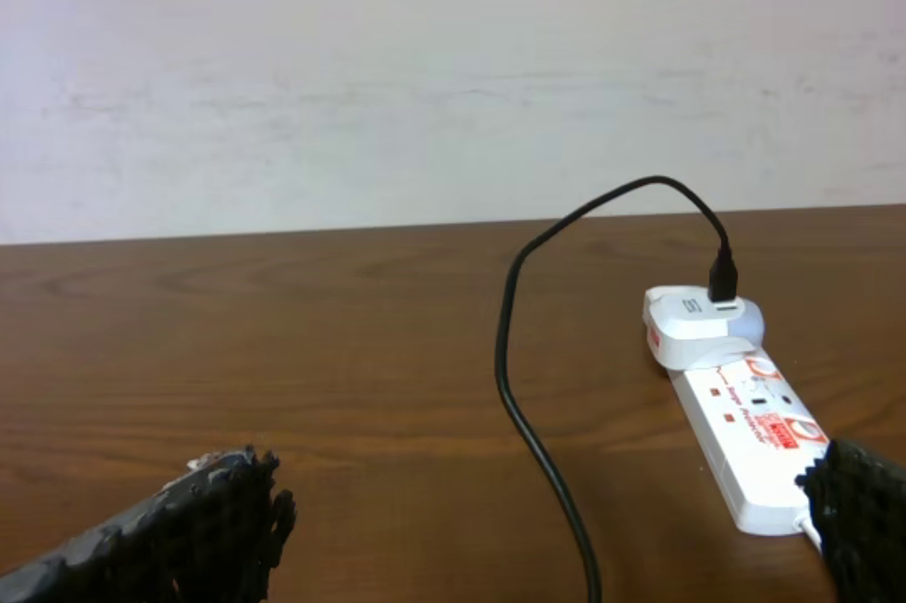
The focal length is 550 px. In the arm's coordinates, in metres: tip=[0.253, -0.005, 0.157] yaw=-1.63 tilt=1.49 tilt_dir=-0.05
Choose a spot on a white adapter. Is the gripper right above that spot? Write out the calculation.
White adapter: at (703, 319)
Where the gripper would land: below the image
Error right in the image: about 0.102 m
Error up in the image: about 0.226 m
Image right, in the arm's axes = (cos(yaw), sin(yaw)) = (cos(-1.63), sin(-1.63)) = (-0.059, -0.998)
Image up, in the arm's axes = (-sin(yaw), cos(yaw)) = (0.998, -0.059)
Move = error right * image right + error up * image up = 0.102 * (-0.059, -0.998) + 0.226 * (0.998, -0.059) = (0.220, -0.115) m
Target = tip + move = (0.253, -0.005) + (0.220, -0.115) = (0.473, -0.120) m
Length of the move = sqrt(0.220^2 + (-0.115)^2) = 0.248 m
Lined up (within 0.02 m)? 0.248 >= 0.02, so no
